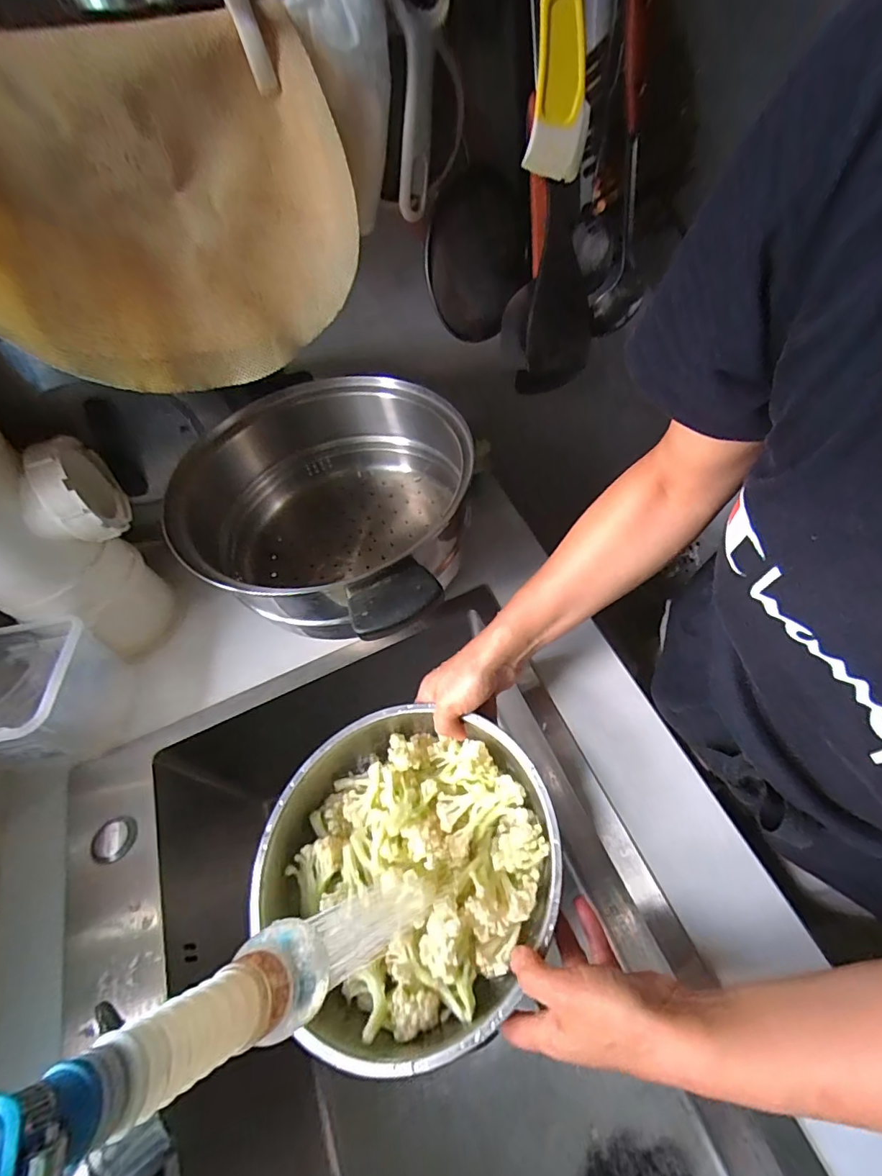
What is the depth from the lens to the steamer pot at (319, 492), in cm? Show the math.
Opposite edges: (162, 510), (464, 510)
Actual span parallel to the image plane ≈ 29.4 cm
Span in the image = 464 − 162 = 302 px
Focal length ≈ 490 px
Distance = focal length × actual span ÷ span in the image = 490 × 29.4 ÷ 302 = 47.7 cm
